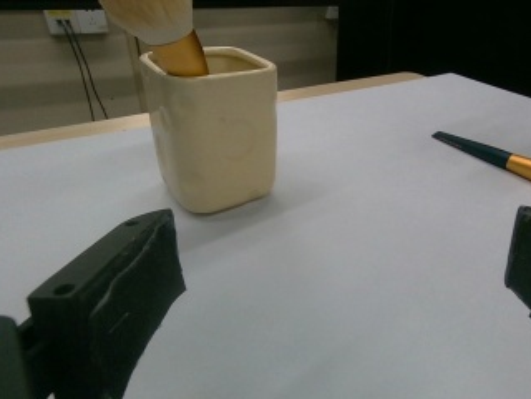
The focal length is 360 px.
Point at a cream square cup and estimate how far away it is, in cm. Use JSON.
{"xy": [213, 110], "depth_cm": 23.7}
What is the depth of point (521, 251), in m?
0.088
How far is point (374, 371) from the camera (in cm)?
18.6
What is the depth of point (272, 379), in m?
0.179
